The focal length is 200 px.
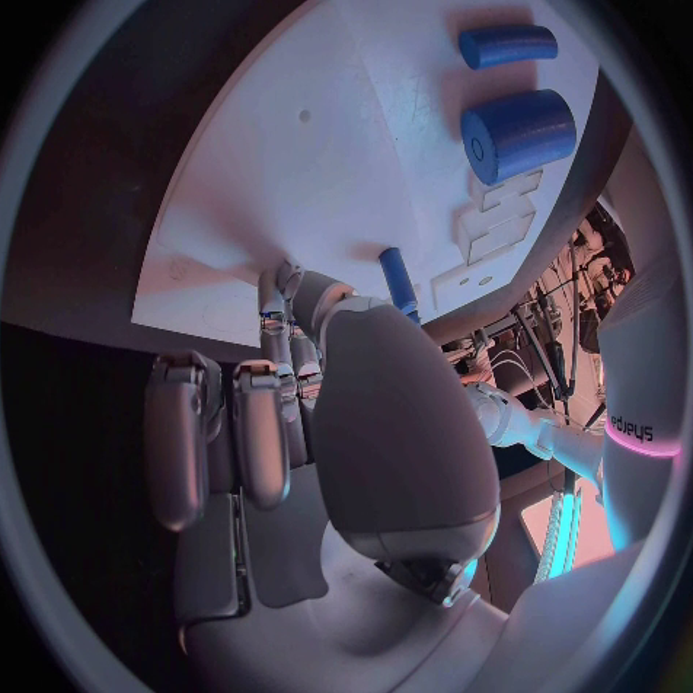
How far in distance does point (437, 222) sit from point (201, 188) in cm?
15.3

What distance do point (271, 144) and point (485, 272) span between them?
0.258 metres

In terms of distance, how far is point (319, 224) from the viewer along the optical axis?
0.103 meters

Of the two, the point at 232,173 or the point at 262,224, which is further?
the point at 262,224

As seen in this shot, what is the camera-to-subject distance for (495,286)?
279 mm

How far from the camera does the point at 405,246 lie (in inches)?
5.31

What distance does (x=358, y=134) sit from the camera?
0.224 feet

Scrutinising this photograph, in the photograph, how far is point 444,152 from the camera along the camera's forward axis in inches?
3.22

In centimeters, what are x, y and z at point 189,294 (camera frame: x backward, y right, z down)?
(-12.9, -12.8, -3.4)

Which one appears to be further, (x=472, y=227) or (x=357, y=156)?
(x=472, y=227)

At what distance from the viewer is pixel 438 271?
0.200 m

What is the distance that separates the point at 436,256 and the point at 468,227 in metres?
0.048

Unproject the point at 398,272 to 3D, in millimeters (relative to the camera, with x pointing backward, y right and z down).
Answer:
(-125, 35, -39)

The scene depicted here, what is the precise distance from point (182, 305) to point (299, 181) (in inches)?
5.37

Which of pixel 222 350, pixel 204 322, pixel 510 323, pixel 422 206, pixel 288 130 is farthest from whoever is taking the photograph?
pixel 510 323

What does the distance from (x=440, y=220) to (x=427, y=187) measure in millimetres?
36

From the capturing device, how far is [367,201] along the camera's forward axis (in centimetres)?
9.8

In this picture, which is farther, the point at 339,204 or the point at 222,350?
the point at 222,350

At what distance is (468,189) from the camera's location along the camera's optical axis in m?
0.107

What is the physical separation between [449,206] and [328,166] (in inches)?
3.71

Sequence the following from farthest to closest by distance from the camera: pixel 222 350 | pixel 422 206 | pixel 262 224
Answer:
1. pixel 222 350
2. pixel 422 206
3. pixel 262 224

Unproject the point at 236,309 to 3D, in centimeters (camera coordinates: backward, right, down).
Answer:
(-16.6, -10.3, -2.8)

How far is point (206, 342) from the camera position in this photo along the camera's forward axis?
20.1 centimetres
